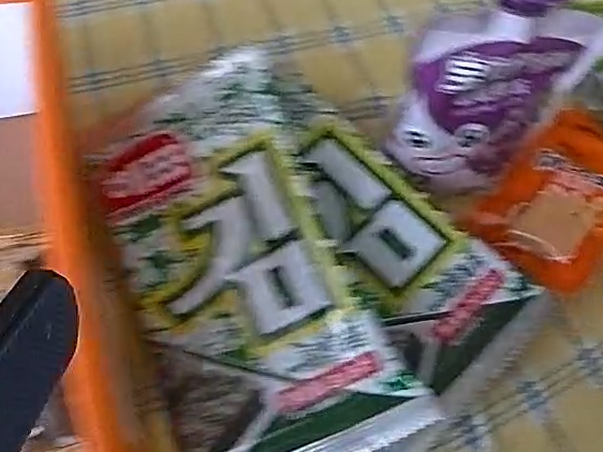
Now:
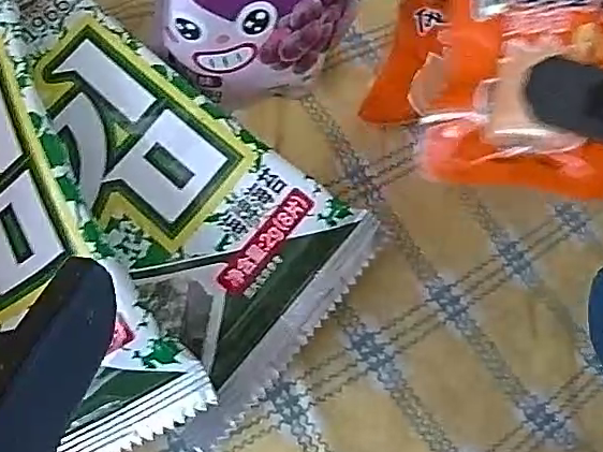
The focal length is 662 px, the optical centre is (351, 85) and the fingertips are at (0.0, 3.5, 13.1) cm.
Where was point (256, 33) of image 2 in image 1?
[468, 147]
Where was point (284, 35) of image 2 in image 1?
[487, 150]
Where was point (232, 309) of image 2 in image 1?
[443, 354]
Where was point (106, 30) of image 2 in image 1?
[347, 133]
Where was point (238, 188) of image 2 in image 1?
[449, 264]
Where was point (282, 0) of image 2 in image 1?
[492, 124]
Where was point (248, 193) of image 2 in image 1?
[456, 269]
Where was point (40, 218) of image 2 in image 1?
[307, 277]
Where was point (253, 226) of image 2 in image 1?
[459, 293]
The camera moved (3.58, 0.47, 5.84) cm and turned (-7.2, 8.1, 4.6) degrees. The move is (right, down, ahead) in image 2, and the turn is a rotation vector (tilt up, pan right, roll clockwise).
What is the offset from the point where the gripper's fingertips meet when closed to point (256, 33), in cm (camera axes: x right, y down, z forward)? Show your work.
In image 1: (468, 147)
Lens distortion: small
With the camera's turn undone = (468, 147) rotated by (7.2, -8.1, -4.6) degrees = (374, 58)
Parallax in x = 374 − 256 = 118 px
Pixels from centre = 374 − 351 = 23 px
Depth = (focal length × move right − pixels from centre × move ahead) ÷ parallax = (662 × 3.58 − 23 × 5.84) ÷ 118 = (2369.96 − 134.32) ÷ 118 = 2235.64 ÷ 118 = 18.9 cm
Right of the camera = (x − centre x) × depth ÷ focal length = (256 − 351) × 18.9 ÷ 662 = -2.7 cm
Down from the camera = (y − centre y) × depth ÷ focal length = (33 − 85) × 18.9 ÷ 662 = -1.5 cm
From the fingertips = (right, down, depth) − fingertips = (-2.7, -1.5, 18.9) − (0.0, 3.5, 13.1) = (-2.7, -5.0, 5.8) cm
Between the fingers? no
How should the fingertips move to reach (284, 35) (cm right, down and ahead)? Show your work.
In image 1: (487, 150)
Lens distortion: small
With the camera's turn undone = (487, 150) rotated by (7.2, -8.1, -4.6) degrees = (393, 59)
Parallax in x = 393 − 284 = 109 px
Pixels from centre = 393 − 351 = 42 px
Depth = (focal length × move right − pixels from centre × move ahead) ÷ parallax = (662 × 3.58 − 42 × 5.84) ÷ 109 = (2369.96 − 245.28) ÷ 109 = 2124.68 ÷ 109 = 19.5 cm
Right of the camera = (x − centre x) × depth ÷ focal length = (284 − 351) × 19.5 ÷ 662 = -2.0 cm
Down from the camera = (y − centre y) × depth ÷ focal length = (35 − 85) × 19.5 ÷ 662 = -1.5 cm
From the fingertips = (right, down, depth) − fingertips = (-2.0, -1.5, 19.5) − (0.0, 3.5, 13.1) = (-2.0, -5.0, 6.4) cm
Between the fingers? no
